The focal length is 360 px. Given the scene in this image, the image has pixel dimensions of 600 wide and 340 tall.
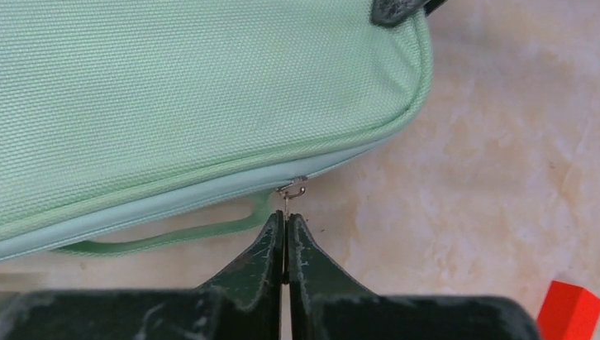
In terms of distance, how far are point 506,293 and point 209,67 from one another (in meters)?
0.281

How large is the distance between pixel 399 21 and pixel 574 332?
0.268 metres

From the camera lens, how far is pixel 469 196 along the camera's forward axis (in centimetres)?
27.4

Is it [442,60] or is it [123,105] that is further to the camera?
[442,60]

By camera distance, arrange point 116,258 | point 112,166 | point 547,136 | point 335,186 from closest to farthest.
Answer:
point 112,166 → point 116,258 → point 335,186 → point 547,136

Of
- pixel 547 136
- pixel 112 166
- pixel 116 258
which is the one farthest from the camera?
pixel 547 136

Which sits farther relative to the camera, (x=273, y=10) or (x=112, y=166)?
(x=273, y=10)

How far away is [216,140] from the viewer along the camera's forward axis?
0.121 metres

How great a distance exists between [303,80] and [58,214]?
0.093 m

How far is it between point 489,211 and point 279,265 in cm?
24.1

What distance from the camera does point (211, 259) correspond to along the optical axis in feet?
0.719

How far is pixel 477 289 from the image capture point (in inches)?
10.67

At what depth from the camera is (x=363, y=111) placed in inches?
5.59

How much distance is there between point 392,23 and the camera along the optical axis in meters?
0.152

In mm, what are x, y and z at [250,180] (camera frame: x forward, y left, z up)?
(127, 18, -4)

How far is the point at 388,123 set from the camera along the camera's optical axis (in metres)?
0.145

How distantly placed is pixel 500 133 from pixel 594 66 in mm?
124

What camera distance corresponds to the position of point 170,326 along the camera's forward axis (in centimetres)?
3.2

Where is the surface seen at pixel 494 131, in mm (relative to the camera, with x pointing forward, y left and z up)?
(284, -154, 30)

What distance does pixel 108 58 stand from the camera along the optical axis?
110 mm

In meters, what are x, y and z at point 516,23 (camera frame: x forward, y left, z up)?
(0.297, -0.180, 0.121)

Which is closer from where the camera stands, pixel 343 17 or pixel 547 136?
pixel 343 17

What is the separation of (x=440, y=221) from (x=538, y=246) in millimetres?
96
